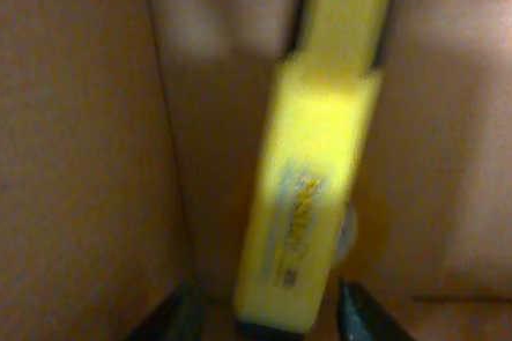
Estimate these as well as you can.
For the TCP to aim directly at the yellow highlighter at pixel (x=327, y=74), the required in-plane correction is 1.3 centimetres to the right and 5.4 centimetres up.
Along the camera's viewing axis, the yellow highlighter at pixel (x=327, y=74) is 8.4 centimetres out.
